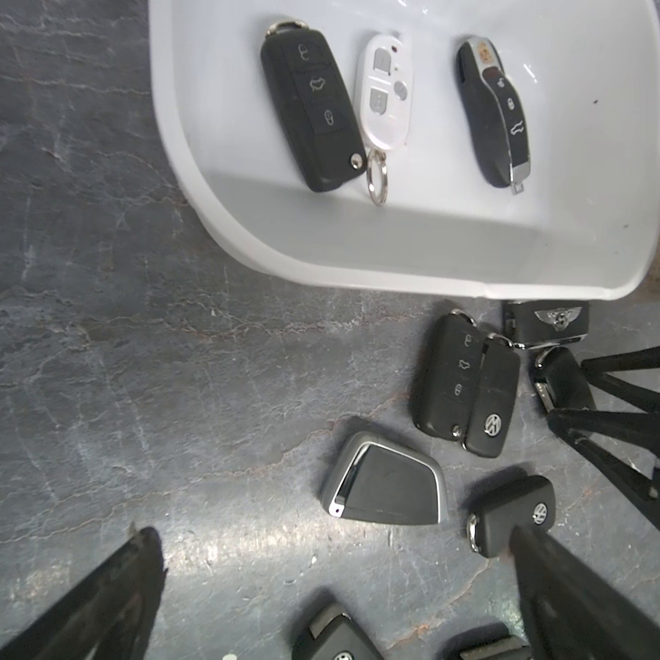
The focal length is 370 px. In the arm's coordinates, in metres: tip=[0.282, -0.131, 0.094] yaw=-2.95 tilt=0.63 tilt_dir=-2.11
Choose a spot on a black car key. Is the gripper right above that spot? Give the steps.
Black car key: pixel (305, 83)
Spot straight below the gripper: (254, 444)
Offset right in the picture: about 0.018 m
Offset up in the picture: about 0.151 m
Picture right, in the arm's axes = (cos(yaw), sin(yaw)) = (cos(-2.95), sin(-2.95)) = (-0.982, -0.190)
Picture up, in the arm's axes = (-sin(yaw), cos(yaw)) = (0.190, -0.982)
Move = offset right * picture right + offset up * picture up = 0.018 * (-0.982, -0.190) + 0.151 * (0.190, -0.982) = (0.011, -0.152) m
Target = tip + move = (0.282, -0.131) + (0.011, -0.152) = (0.293, -0.283) m
Length of the move = sqrt(0.011^2 + (-0.152)^2) = 0.152 m
Lined up (within 0.02 m)? 0.152 >= 0.02, so no
